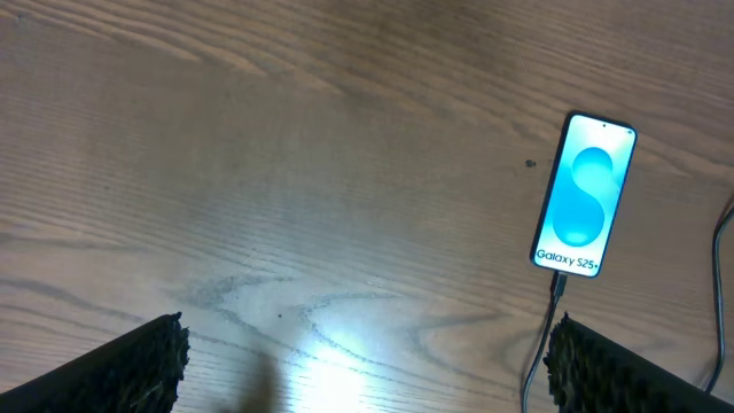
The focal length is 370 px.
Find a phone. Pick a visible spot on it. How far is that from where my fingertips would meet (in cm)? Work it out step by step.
Where the fingertips would meet: at (366, 338), depth ≈ 9.5 cm
Phone: at (594, 150), depth ≈ 37.3 cm
Forward = object depth - fingertip depth = 37.3 - 9.5 = 27.8 cm
Right of the fingertips ≈ 22.7 cm
Down from the fingertips ≈ -9.0 cm
Total distance = √(forward² + right² + down²) = √(27.8² + 22.7² + (-9.0)²) = 37.0 cm
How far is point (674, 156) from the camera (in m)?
0.390
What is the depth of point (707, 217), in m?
0.400
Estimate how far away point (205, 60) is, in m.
0.340
